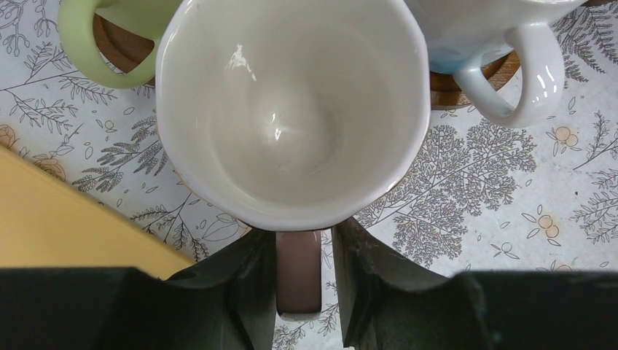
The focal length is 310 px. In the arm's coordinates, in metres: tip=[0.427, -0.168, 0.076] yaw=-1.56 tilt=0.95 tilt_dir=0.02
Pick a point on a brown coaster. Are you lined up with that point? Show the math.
Brown coaster: at (449, 98)
Spot straight below the gripper: (306, 217)
Offset right in the picture ≈ 0.091 m
Offset up in the picture ≈ 0.074 m
Picture right, in the arm's axes = (cos(yaw), sin(yaw)) = (cos(-1.56), sin(-1.56)) = (0.011, -1.000)
Picture up, in the arm's axes = (-sin(yaw), cos(yaw)) = (1.000, 0.011)
Move = offset right × picture right + offset up × picture up = 0.091 × (0.011, -1.000) + 0.074 × (1.000, 0.011) = (0.075, -0.090) m
New position = tip + move = (0.427, -0.168) + (0.075, -0.090) = (0.502, -0.258) m
Length of the move = √(0.075² + (-0.090)²) = 0.117 m
Lined up (within 0.02 m)? 0.117 ≥ 0.02, so no
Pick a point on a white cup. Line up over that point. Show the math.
White cup: at (292, 76)
Spot straight below the gripper: (306, 217)
Offset right in the picture ≈ -0.005 m
Offset up in the picture ≈ 0.056 m
Picture right, in the arm's axes = (cos(yaw), sin(yaw)) = (cos(-1.56), sin(-1.56)) = (0.011, -1.000)
Picture up, in the arm's axes = (-sin(yaw), cos(yaw)) = (1.000, 0.011)
Move = offset right × picture right + offset up × picture up = -0.005 × (0.011, -1.000) + 0.056 × (1.000, 0.011) = (0.056, 0.006) m
New position = tip + move = (0.427, -0.168) + (0.056, 0.006) = (0.483, -0.162) m
Length of the move = √(0.056² + 0.006²) = 0.056 m
Lined up before moving (within 0.02 m)? 0.056 ≥ 0.02, so no
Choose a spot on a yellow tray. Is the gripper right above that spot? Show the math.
Yellow tray: at (60, 231)
Spot straight below the gripper: (306, 217)
Offset right in the picture ≈ -0.167 m
Offset up in the picture ≈ -0.013 m
Picture right, in the arm's axes = (cos(yaw), sin(yaw)) = (cos(-1.56), sin(-1.56)) = (0.011, -1.000)
Picture up, in the arm's axes = (-sin(yaw), cos(yaw)) = (1.000, 0.011)
Move = offset right × picture right + offset up × picture up = -0.167 × (0.011, -1.000) + (-0.013) × (1.000, 0.011) = (-0.015, 0.167) m
New position = tip + move = (0.427, -0.168) + (-0.015, 0.167) = (0.412, -0.001) m
Length of the move = √((-0.015)² + 0.167²) = 0.168 m
Lined up (within 0.02 m)? 0.168 ≥ 0.02, so no
